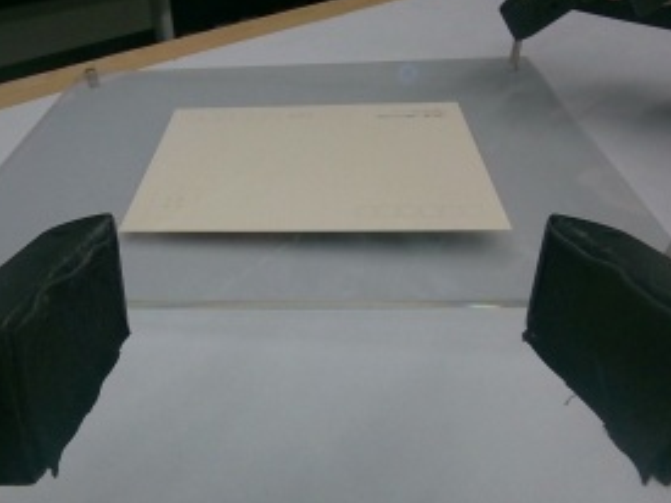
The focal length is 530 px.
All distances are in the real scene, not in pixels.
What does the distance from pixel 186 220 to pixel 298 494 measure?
14.7cm

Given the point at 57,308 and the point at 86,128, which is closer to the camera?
the point at 57,308

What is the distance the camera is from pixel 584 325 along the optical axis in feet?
0.29

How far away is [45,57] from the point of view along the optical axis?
63.64 inches

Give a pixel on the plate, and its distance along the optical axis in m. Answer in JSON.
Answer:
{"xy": [315, 274], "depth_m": 0.234}

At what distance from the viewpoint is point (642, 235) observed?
276 mm

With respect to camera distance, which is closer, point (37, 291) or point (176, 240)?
point (37, 291)

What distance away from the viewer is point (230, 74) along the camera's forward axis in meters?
0.42

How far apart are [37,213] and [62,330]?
0.712 feet

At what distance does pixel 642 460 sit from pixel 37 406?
0.279ft

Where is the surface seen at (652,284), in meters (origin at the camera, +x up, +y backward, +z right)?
(-0.005, -0.077, 0.044)

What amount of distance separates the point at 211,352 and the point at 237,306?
1.03 inches

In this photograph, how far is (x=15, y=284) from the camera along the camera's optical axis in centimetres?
7.1

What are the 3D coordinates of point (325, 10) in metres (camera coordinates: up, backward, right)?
(0.278, -0.623, -0.013)

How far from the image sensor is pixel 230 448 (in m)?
0.17

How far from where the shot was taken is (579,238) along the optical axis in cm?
9.1

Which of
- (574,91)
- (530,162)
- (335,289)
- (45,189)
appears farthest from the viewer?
(574,91)

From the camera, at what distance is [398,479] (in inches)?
6.40
